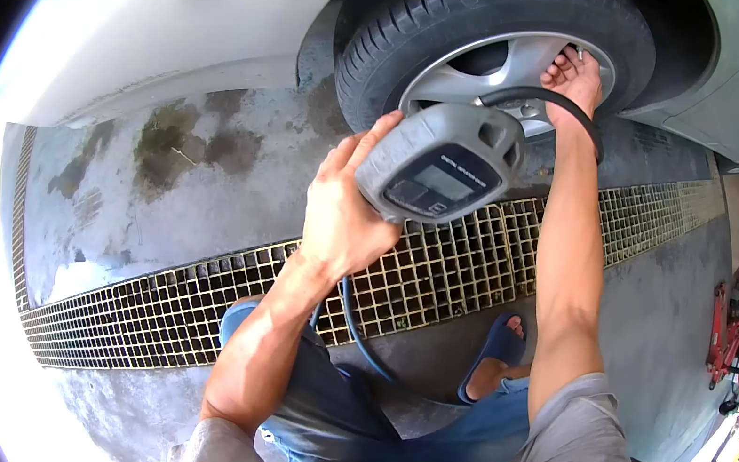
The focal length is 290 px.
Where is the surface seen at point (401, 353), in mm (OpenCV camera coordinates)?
(76, 307, 679)

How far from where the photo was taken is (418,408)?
2.181ft

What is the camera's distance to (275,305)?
0.250 meters

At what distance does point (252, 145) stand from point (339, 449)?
0.694m

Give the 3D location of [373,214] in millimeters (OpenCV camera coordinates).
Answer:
(3, -14, 242)

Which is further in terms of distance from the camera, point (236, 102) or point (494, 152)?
point (236, 102)

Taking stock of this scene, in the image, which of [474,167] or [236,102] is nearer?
[474,167]

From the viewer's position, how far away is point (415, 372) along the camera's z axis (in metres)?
0.676

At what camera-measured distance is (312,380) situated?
340 mm

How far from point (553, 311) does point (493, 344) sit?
475 millimetres

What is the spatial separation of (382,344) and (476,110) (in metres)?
0.634

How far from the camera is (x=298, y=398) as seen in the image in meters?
0.318

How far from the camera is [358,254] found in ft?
0.805

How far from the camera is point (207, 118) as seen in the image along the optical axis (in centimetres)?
67.4

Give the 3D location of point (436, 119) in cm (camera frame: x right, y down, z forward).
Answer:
(3.7, -6.5, 15.3)

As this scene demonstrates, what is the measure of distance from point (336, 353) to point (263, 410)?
42.8 centimetres

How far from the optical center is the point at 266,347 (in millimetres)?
250

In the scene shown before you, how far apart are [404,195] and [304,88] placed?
2.125 feet

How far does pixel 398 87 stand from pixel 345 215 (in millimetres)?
236

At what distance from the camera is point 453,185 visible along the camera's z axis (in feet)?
0.654
